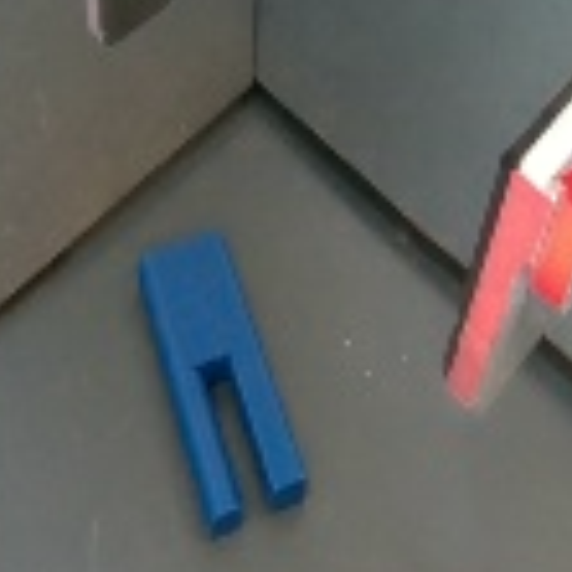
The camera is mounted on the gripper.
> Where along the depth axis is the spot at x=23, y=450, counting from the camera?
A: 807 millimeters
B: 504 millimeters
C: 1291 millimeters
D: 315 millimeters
D
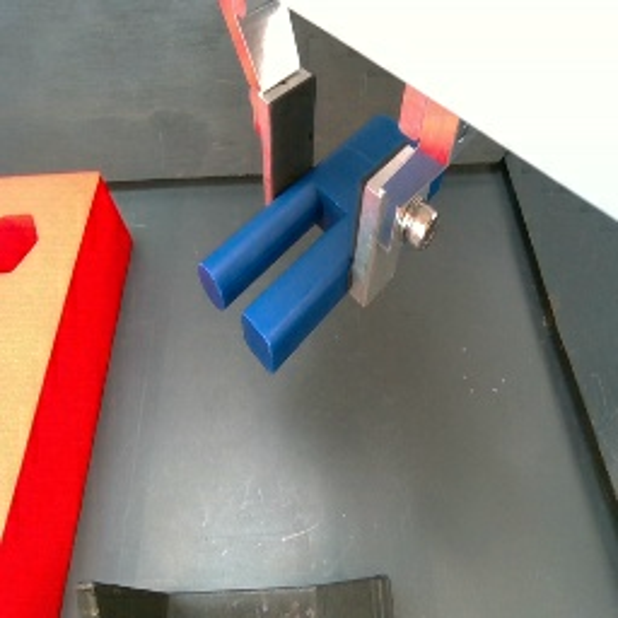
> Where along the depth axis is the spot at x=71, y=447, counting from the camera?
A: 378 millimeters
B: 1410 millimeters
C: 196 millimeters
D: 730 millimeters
C
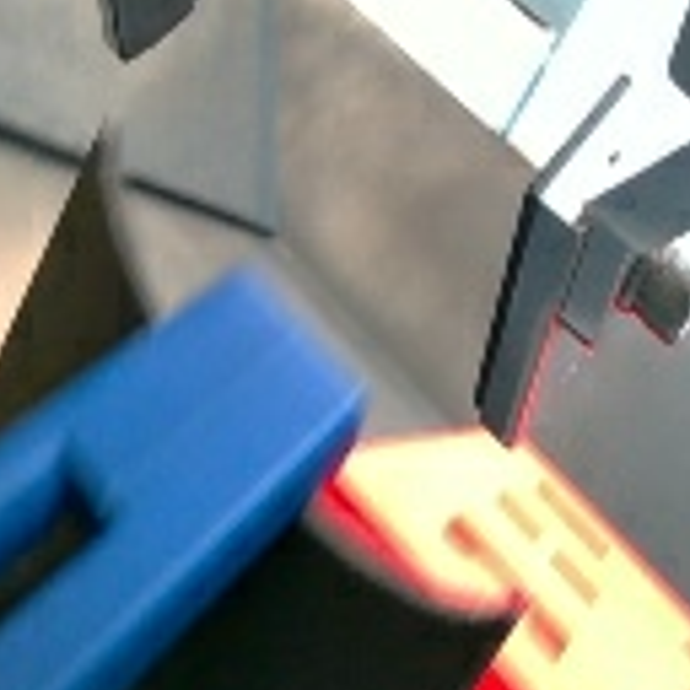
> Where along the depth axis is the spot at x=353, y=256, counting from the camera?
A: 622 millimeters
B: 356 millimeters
A
